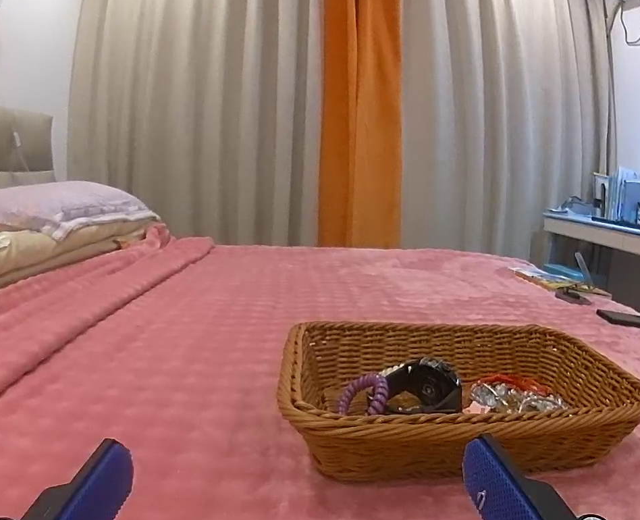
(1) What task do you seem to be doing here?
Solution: handling small items in a basket
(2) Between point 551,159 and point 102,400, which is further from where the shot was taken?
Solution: That would be point 551,159.
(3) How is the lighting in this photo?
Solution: fairly even, soft indoor light
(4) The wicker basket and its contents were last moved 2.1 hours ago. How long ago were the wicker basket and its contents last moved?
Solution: 2.1 hours ago
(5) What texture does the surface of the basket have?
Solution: a woven wicker texture
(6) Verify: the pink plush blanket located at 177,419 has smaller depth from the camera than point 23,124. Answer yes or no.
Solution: yes
